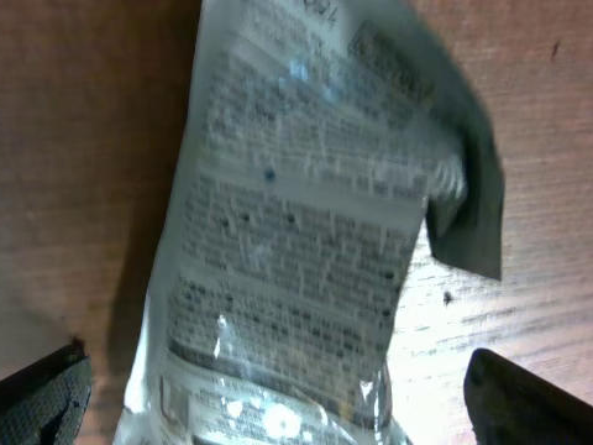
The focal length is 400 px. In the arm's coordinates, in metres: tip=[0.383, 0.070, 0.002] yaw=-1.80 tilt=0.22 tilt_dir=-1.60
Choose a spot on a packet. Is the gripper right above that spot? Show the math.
Packet: at (337, 150)
Where the gripper would land: (274, 368)
Error right in the image: about 0.009 m
Error up in the image: about 0.053 m
Image right, in the arm's axes = (cos(yaw), sin(yaw)) = (cos(-1.80), sin(-1.80)) = (-0.227, -0.974)
Image up, in the arm's axes = (-sin(yaw), cos(yaw)) = (0.974, -0.227)
Move = error right * image right + error up * image up = 0.009 * (-0.227, -0.974) + 0.053 * (0.974, -0.227) = (0.050, -0.021) m
New position = tip + move = (0.383, 0.070) + (0.050, -0.021) = (0.433, 0.049) m
Length of the move = sqrt(0.050^2 + (-0.021)^2) = 0.054 m
Lined up (within 0.02 m)? 0.054 >= 0.02, so no
